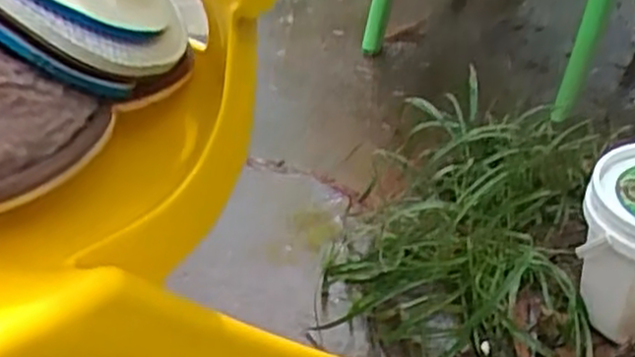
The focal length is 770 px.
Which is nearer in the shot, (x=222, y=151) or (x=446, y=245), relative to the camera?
(x=222, y=151)

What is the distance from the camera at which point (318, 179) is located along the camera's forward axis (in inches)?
33.16

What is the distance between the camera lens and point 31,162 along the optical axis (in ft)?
1.15

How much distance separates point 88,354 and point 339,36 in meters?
0.82

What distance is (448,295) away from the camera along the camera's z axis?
638mm

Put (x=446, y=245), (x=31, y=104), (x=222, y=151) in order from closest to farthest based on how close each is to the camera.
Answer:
1. (x=31, y=104)
2. (x=222, y=151)
3. (x=446, y=245)

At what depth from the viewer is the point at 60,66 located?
0.36 metres

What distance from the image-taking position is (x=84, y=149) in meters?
0.36

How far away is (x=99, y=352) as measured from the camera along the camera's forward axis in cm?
36.5

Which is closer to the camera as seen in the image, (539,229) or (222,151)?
(222,151)

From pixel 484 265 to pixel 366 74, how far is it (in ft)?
1.50

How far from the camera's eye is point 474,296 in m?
0.62

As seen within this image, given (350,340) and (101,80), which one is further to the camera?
(350,340)

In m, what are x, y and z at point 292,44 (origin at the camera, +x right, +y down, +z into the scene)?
(-0.031, -0.184, 1.078)

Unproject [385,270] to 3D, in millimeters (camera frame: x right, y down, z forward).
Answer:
(60, 81, 671)

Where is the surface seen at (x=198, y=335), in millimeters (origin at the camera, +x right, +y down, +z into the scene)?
(-64, 86, 427)

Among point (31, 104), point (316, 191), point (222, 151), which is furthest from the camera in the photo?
point (316, 191)

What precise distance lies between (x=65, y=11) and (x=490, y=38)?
3.026ft

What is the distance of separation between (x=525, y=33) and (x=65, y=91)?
0.83 meters

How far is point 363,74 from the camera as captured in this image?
3.428ft

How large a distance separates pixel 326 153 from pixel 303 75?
217 mm

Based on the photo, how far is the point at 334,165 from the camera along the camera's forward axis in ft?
2.75

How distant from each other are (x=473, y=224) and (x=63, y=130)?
1.348ft
